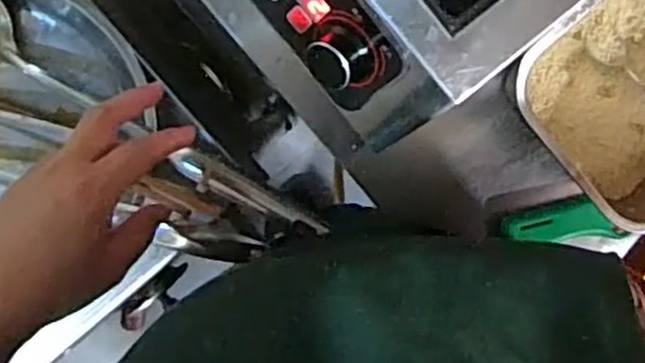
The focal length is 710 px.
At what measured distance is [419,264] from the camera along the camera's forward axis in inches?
12.52

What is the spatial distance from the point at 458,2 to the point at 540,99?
0.425 feet

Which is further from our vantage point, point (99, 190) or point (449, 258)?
point (99, 190)

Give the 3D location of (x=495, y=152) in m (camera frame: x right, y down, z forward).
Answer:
(0.140, -0.023, 0.555)

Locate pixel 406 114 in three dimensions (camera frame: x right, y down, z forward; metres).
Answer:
(0.055, -0.043, 0.451)

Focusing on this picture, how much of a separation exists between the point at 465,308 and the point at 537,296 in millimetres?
32

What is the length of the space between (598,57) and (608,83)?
1.00 inches

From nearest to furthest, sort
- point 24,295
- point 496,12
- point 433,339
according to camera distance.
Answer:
point 433,339, point 24,295, point 496,12

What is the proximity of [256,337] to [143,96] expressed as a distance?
21.1 cm

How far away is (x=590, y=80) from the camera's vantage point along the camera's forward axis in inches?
20.24

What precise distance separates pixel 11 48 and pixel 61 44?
3.5 centimetres

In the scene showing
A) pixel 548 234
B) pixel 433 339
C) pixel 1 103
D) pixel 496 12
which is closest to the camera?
pixel 433 339

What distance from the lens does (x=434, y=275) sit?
314 mm

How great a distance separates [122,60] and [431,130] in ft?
0.811

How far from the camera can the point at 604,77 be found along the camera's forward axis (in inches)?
20.19

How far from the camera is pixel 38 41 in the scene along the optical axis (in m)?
0.598

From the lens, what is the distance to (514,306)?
300mm

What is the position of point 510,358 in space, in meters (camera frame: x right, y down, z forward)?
(0.077, 0.072, 0.285)

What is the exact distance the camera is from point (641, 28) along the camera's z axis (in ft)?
1.630

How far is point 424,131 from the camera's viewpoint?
1.807ft

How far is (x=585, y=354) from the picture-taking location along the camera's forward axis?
0.911 feet

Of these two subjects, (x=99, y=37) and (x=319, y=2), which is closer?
(x=319, y=2)
